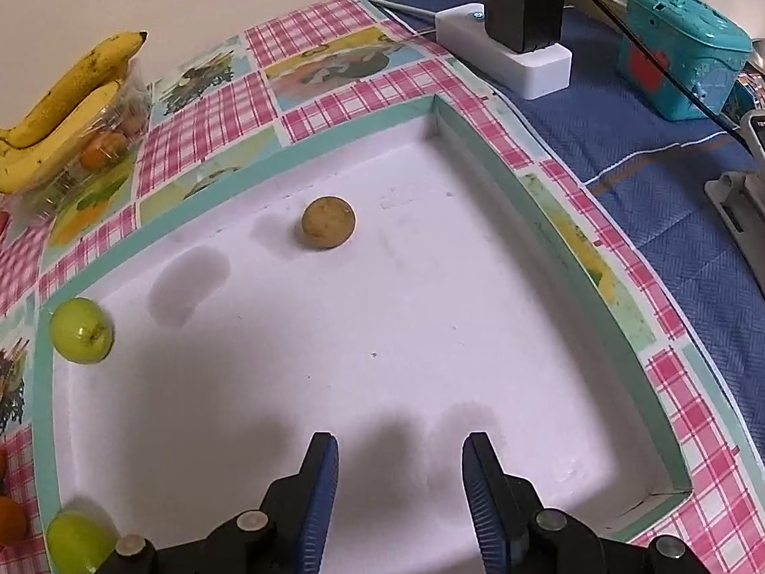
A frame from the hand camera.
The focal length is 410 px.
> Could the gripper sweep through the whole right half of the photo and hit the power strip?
Yes
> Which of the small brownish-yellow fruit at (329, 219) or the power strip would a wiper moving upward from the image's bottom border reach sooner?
The small brownish-yellow fruit
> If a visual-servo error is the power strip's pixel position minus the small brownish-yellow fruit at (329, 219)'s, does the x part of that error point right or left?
Right
